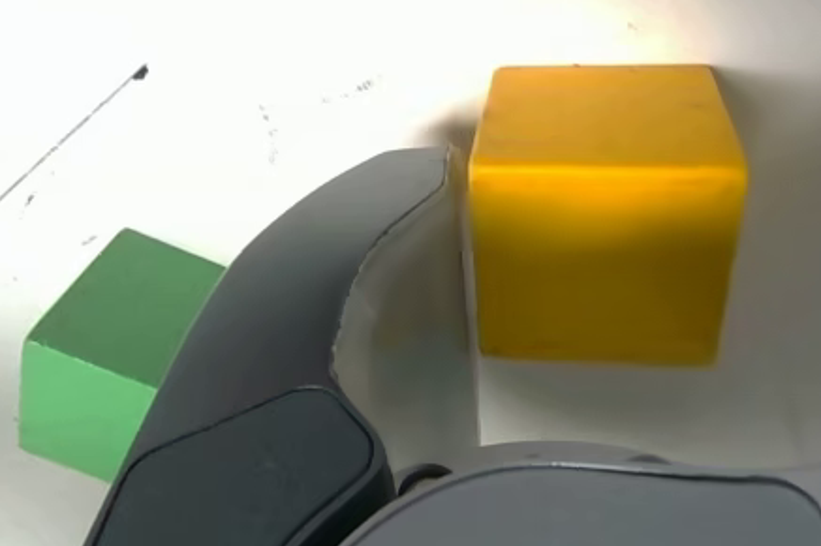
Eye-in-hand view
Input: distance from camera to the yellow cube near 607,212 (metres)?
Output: 0.107 metres
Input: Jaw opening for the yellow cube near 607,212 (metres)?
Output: 0.039 metres
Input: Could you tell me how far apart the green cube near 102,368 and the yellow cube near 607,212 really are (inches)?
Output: 4.2 inches
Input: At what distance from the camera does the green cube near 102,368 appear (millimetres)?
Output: 147 millimetres
